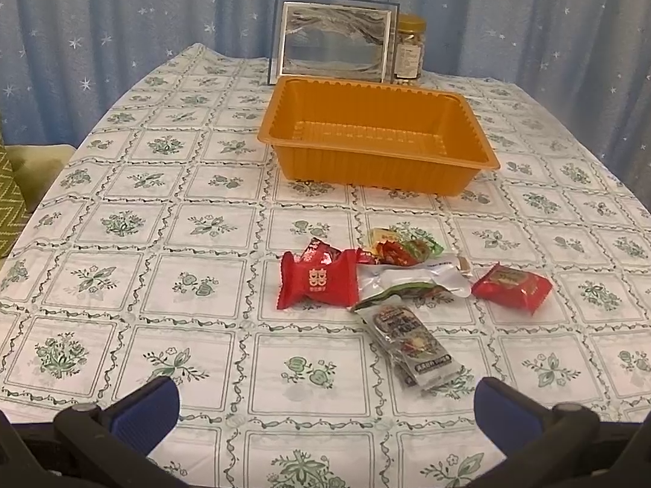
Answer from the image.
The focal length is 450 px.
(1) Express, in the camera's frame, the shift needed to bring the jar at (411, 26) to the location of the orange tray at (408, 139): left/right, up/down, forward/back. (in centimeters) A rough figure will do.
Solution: 4cm left; 26cm down; 12cm back
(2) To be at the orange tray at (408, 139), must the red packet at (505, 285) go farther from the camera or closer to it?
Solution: farther
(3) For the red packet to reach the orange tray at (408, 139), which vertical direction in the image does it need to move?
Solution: up
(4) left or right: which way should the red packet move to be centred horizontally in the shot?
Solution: left
